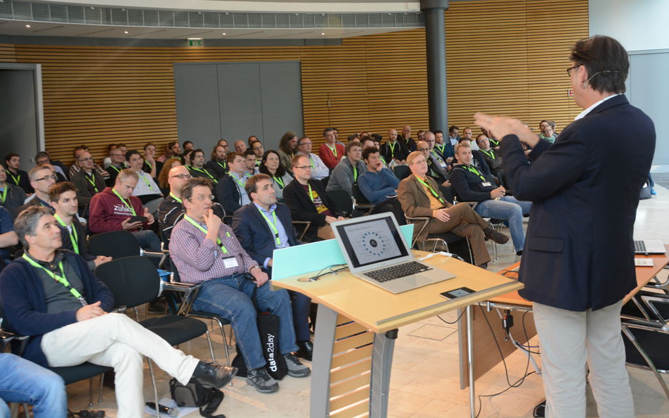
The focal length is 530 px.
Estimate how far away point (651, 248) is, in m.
3.297
